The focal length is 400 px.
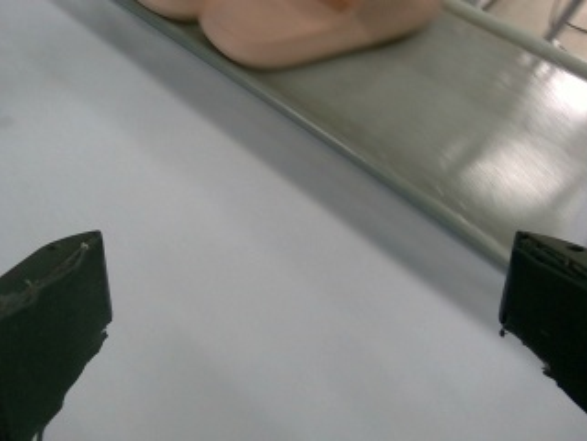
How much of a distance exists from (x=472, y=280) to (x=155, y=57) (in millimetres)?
291

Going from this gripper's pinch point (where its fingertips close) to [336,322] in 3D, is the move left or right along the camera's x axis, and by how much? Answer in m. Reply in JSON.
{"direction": "right", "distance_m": 0.022}

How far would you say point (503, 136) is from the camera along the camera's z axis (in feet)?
1.07

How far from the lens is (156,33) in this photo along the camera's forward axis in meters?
0.34

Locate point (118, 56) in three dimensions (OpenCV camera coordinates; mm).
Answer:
(-144, -135, 317)

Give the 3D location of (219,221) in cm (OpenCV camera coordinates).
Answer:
(-4.7, 0.1, 24.8)

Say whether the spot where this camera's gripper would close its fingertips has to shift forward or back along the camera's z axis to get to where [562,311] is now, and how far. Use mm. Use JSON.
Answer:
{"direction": "back", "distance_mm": 37}

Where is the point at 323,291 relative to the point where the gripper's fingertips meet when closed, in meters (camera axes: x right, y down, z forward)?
(0.015, 0.035, 0.121)

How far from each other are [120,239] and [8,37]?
224 mm

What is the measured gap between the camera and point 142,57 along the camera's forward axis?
32.0 cm

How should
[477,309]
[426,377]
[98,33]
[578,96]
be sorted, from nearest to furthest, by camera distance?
[426,377]
[477,309]
[98,33]
[578,96]

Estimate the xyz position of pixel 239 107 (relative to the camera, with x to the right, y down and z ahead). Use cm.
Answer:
(-4.2, -8.7, 30.5)

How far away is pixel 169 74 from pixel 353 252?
8.01 inches

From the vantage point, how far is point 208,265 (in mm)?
231

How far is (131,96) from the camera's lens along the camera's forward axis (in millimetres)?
295

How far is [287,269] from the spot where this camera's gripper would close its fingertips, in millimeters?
127

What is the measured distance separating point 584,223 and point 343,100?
0.19 metres

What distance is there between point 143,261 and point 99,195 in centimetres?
5.7

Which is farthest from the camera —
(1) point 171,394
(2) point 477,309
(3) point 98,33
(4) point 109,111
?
(3) point 98,33

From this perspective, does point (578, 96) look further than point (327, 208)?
Yes

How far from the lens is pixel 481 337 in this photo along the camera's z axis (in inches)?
9.15

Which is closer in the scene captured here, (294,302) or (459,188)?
(294,302)

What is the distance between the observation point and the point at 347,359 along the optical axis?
214 mm

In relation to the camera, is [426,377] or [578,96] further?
[578,96]

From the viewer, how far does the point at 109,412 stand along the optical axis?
0.600 feet

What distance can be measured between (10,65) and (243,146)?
0.20 metres

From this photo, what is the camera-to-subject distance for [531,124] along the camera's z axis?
1.112ft
